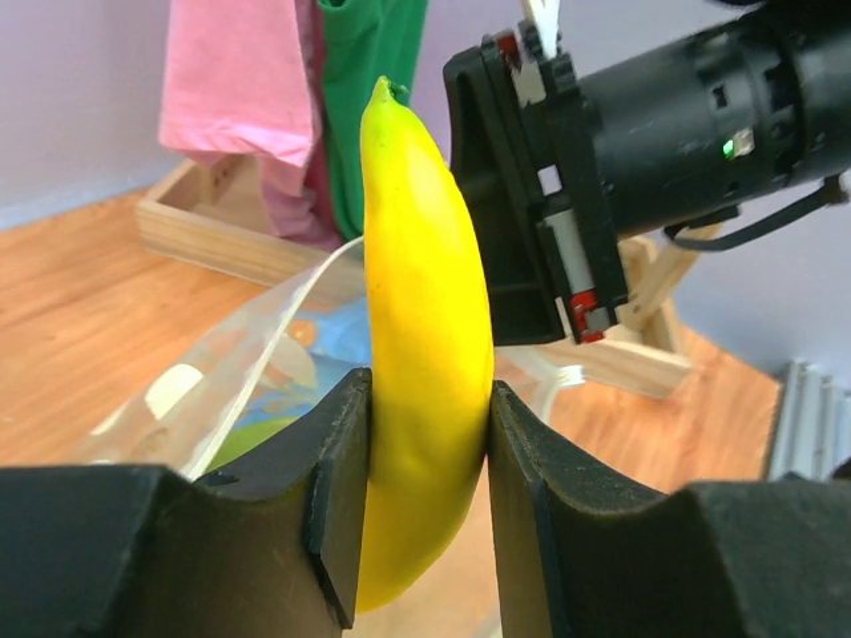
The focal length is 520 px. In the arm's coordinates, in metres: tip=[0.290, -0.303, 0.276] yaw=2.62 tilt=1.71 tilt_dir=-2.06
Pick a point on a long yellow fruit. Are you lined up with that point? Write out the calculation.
Long yellow fruit: pixel (427, 293)
Spot straight below the gripper: (431, 388)
Error right in the image ~ -0.011 m
Error up in the image ~ -0.012 m (as if seen from straight overhead; perspective puts the point's pixel above the landing spot)
Image right, in the arm's axes = (cos(yaw), sin(yaw)) = (cos(2.62), sin(2.62)) = (-0.867, 0.498)
Image up, in the arm's axes = (-sin(yaw), cos(yaw)) = (-0.498, -0.867)
Move = error right * image right + error up * image up = -0.011 * (-0.867, 0.498) + (-0.012) * (-0.498, -0.867) = (0.016, 0.005) m
Goal = tip + move = (0.290, -0.303) + (0.016, 0.005) = (0.306, -0.298) m
Distance to move = sqrt(0.016**2 + 0.005**2) = 0.017 m
Lined up (within 0.02 m)? 0.017 < 0.02, so yes
